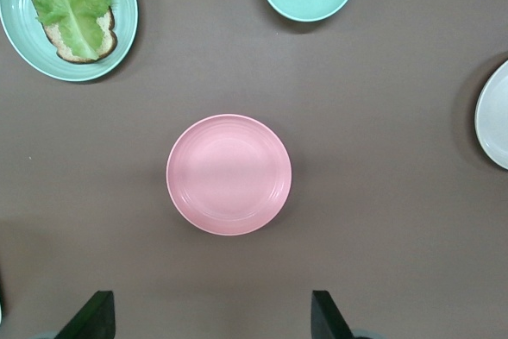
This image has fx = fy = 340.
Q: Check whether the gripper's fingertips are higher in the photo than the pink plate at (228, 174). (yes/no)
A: No.
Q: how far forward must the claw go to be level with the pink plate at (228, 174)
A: Something like 393 mm.
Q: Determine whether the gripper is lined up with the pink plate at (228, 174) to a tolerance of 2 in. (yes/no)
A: yes
